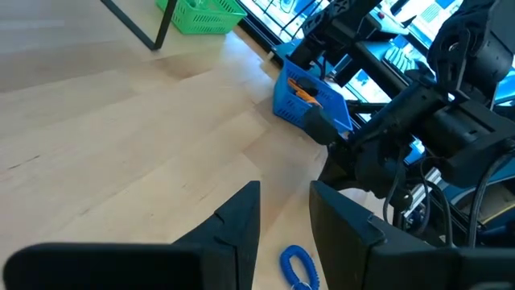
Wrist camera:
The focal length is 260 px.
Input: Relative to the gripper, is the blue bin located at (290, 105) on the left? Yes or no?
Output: no
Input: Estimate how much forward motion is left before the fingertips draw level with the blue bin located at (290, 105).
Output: It's 34.9 centimeters.
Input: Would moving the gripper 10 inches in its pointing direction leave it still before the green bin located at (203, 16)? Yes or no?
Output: yes
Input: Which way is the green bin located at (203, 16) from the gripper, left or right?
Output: Confirmed: left.
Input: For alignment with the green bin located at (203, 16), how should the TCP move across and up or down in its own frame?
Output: It's 11.0 centimeters to the left and 11.6 centimeters up in the gripper's frame.
